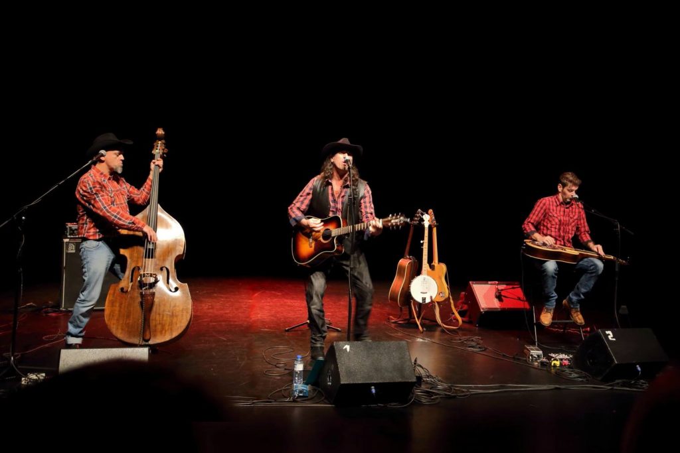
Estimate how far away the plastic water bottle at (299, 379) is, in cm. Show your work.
Edges: (299, 354), (299, 397)
Real size ≈ 33.2 cm
Apparent size = 397 - 354 = 43 px
Focal length ≈ 470 px
Distance = focal length * real size / apparent size = 470 * 33.2 / 43 = 362.9 cm
